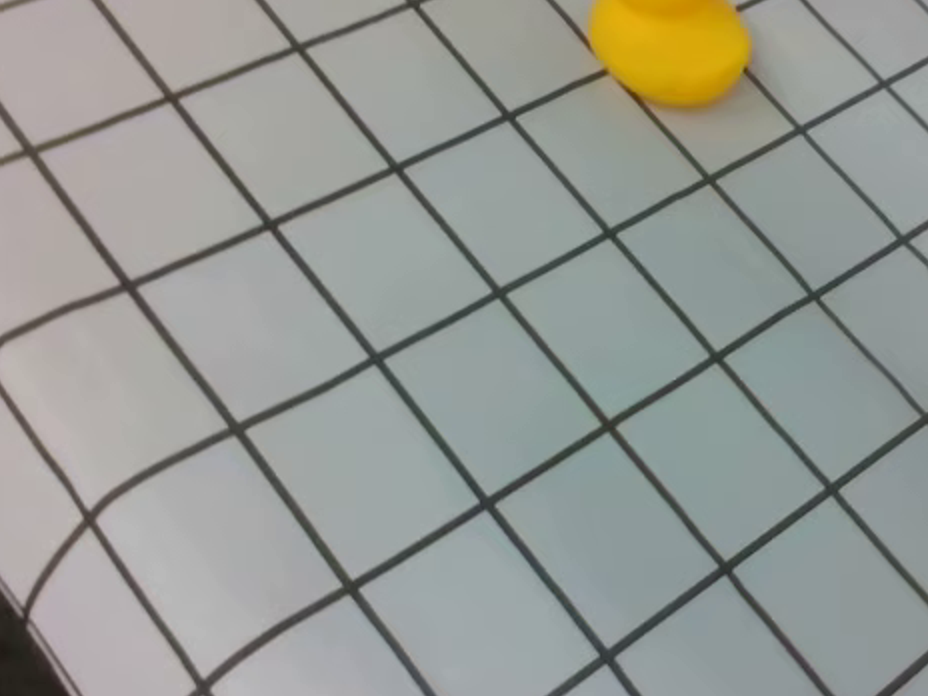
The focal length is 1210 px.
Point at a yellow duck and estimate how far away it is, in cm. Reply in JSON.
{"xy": [667, 33], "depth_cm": 35.9}
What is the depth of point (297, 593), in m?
0.28
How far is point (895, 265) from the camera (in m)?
0.37
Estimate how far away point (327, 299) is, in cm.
31.5
